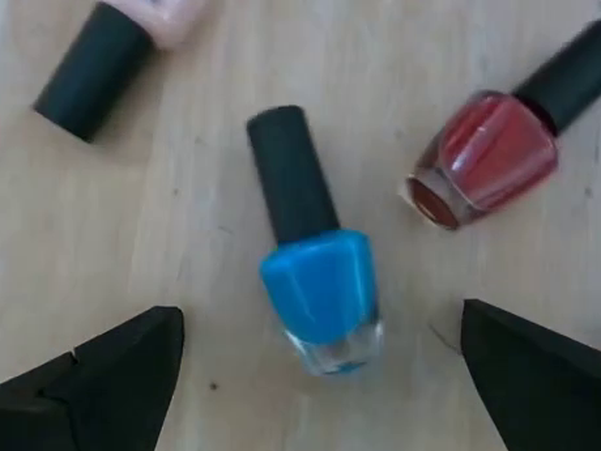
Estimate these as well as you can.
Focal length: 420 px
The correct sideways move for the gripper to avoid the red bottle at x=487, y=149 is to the left.
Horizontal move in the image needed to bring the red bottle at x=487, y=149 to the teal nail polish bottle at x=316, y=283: left.
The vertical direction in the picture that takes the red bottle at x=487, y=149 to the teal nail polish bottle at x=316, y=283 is down.
